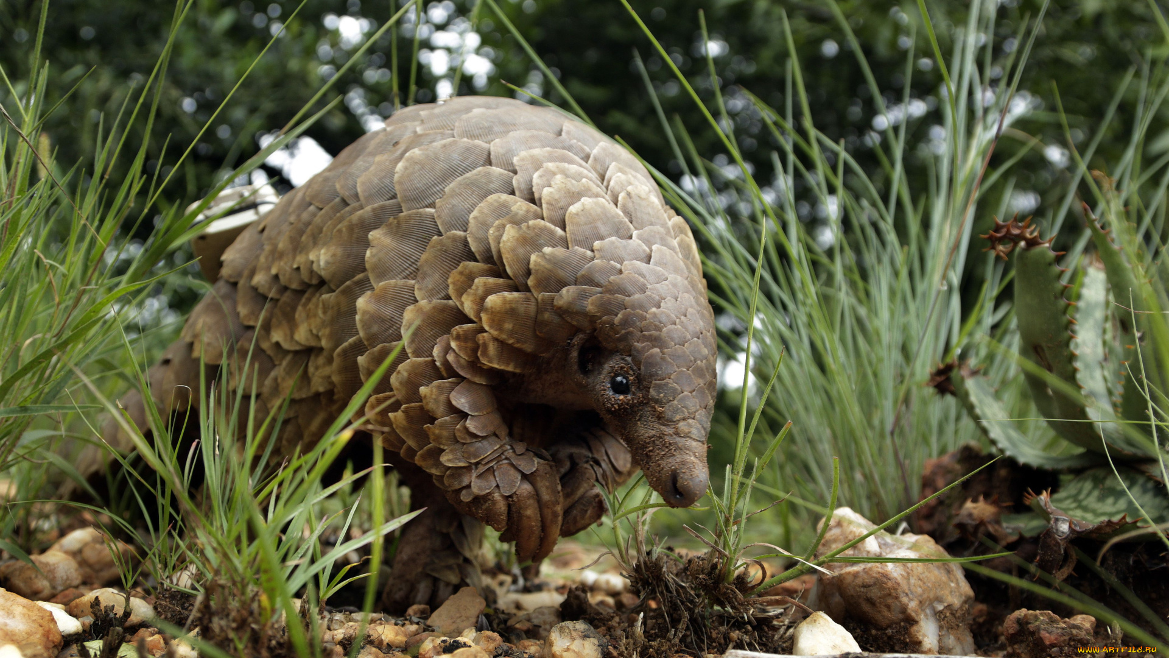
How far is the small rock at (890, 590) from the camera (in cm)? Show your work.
Edges: (810, 596), (973, 596)
Real size ≈ 6.9 cm
Size in pixels = 973 - 810 = 163 px
Focal length ≈ 1980 px
Depth = focal length * real size / size in pixels = 1980 * 6.9 / 163 = 83.8 cm
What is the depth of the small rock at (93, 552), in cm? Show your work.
Edges: (68, 533), (118, 580)
Real size ≈ 3.3 cm
Size in pixels = sqrt((118 - 68)^2 + (580 - 533)^2) = 69 px
Depth = focal length * real size / size in pixels = 1980 * 3.3 / 69 = 94.7 cm
